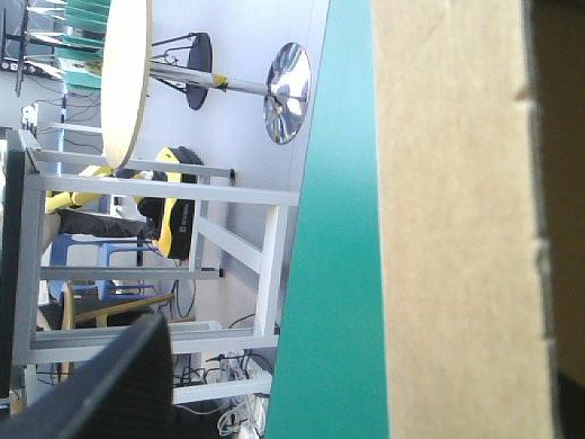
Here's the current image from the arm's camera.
**Question:** Is pixel (192, 295) farther from the camera than pixel (307, 29), or is it the other way around?
**Answer:** pixel (192, 295)

**Question:** Where along the depth axis is pixel (306, 401), counting from the camera?
**Answer:** about 1.8 feet

**Question:** Work out how far pixel (123, 433) is from pixel (306, 401).
**Answer:** about 1.6 feet

**Question:** Between pixel (15, 171) and pixel (90, 319), what's closest to the camera?
**Answer:** pixel (15, 171)

**Question:** Which has more distance from the camera: pixel (258, 128) or pixel (123, 433)?
**Answer:** pixel (258, 128)

**Question:** How far do you reckon pixel (15, 171) is from pixel (258, 128)?
**Answer:** about 4.6 feet

**Question:** Now find how far pixel (192, 295) is from pixel (307, 29).
**Answer:** about 6.5 feet

